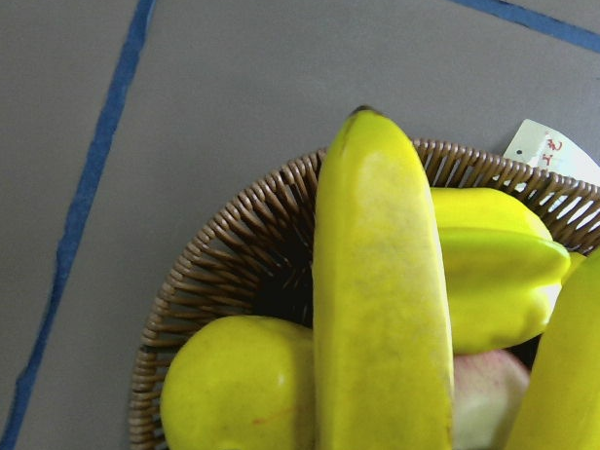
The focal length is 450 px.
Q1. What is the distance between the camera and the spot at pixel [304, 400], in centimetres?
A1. 15.1 centimetres

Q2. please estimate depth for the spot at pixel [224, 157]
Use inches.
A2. 9.1 inches

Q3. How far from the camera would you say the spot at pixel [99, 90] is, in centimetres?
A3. 22.8 centimetres

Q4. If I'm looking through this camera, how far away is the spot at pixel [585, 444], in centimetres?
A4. 13.0 centimetres

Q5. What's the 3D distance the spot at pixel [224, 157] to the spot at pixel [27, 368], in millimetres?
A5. 144 millimetres

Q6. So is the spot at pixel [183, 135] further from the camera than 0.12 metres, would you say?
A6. Yes

